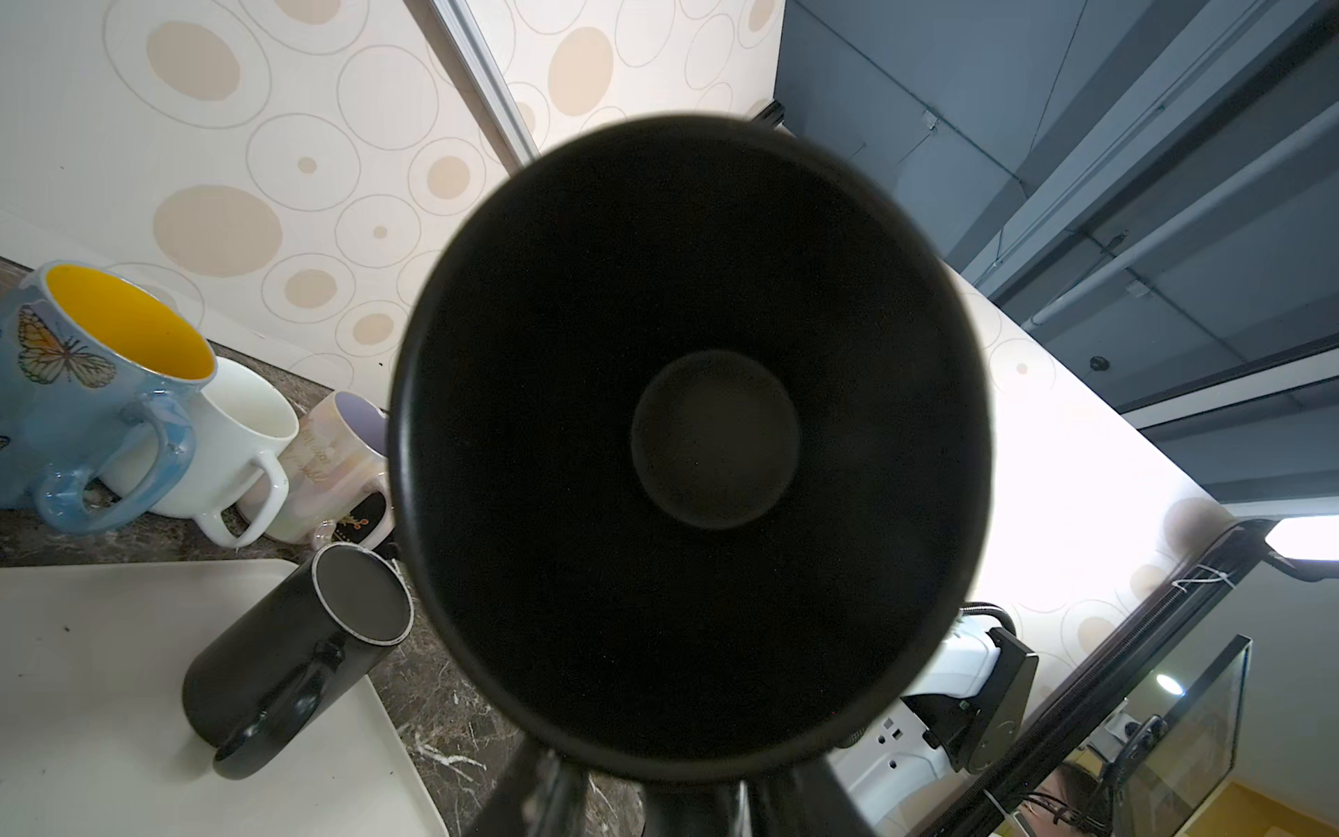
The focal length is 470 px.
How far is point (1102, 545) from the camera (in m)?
0.72
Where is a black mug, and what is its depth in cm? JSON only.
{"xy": [332, 620], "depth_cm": 28.1}
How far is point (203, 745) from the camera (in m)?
0.27
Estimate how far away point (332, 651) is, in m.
0.28
